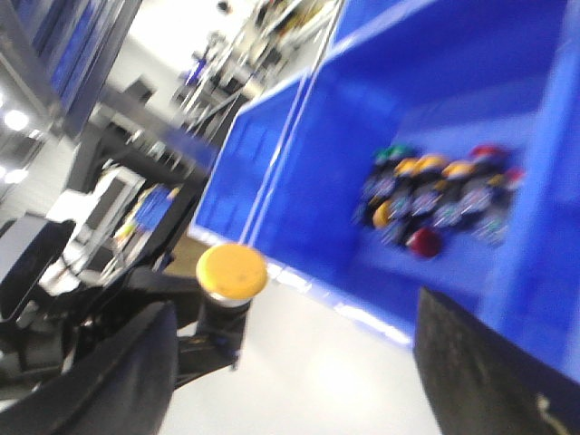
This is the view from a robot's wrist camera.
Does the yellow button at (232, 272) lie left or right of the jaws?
left

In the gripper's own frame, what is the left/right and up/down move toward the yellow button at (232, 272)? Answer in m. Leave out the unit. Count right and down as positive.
(-0.034, 0.047)

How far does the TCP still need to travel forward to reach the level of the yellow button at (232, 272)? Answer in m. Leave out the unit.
0.116

